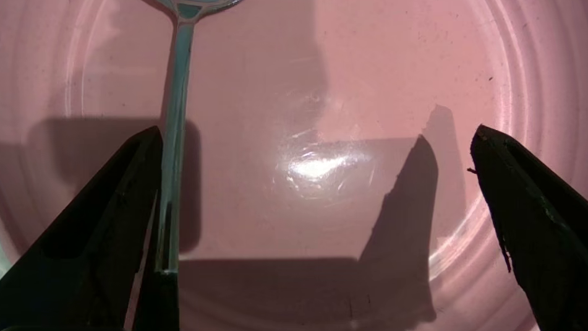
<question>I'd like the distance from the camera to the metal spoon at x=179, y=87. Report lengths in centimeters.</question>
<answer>The distance from the camera to the metal spoon at x=179, y=87 is 12.5cm.</answer>
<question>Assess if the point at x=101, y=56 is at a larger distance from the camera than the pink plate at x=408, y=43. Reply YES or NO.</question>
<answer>NO</answer>
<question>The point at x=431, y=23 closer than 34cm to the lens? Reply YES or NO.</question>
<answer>YES</answer>
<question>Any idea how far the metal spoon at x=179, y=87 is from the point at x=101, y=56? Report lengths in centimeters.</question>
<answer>The point at x=101, y=56 lies at a distance from the metal spoon at x=179, y=87 of about 2.6cm.</answer>
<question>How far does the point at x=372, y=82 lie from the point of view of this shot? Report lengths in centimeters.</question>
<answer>The depth of the point at x=372, y=82 is 14.1cm.</answer>
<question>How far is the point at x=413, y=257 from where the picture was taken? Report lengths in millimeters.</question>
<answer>The point at x=413, y=257 lies at roughly 141mm from the camera.</answer>
